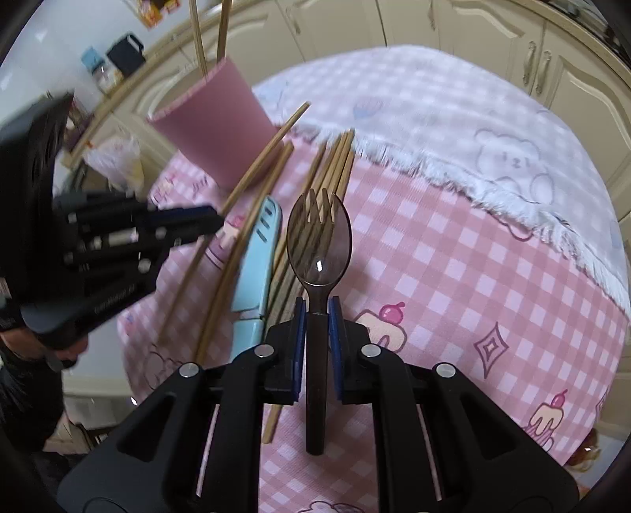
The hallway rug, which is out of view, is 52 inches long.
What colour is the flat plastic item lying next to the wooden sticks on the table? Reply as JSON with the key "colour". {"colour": "light blue"}
When you look at this photo, can you tell me which of the two, the surface at (236, 237) or the surface at (343, 450), is positioned farther away from the camera that took it? The surface at (236, 237) is more distant.
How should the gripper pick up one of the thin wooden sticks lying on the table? Close the jaws gently across the stick near its middle so it doesn't snap or roll.
Say the depth of the surface at (353, 442). Report lengths in millimeters. The surface at (353, 442) sits about 117 millimeters away.
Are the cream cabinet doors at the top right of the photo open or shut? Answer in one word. Shut
For this image, determine the depth of the translucent brown spork at (318, 237). Report lengths in millimeters. It's 130 millimeters away.
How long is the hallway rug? 52 inches long
